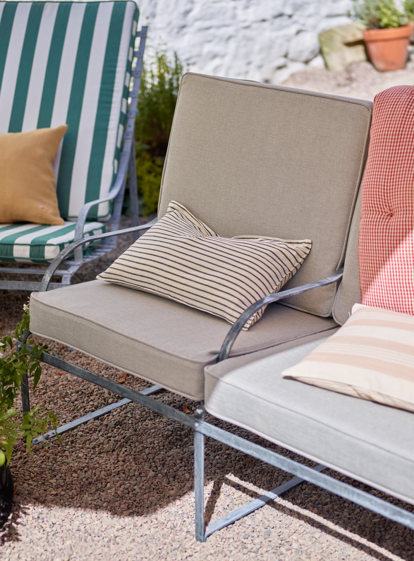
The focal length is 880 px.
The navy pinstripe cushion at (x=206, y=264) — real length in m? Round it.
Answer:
around 0.5 meters
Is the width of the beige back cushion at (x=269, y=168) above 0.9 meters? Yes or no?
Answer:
no
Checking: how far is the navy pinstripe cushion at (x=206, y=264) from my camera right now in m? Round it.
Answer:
around 2.2 meters
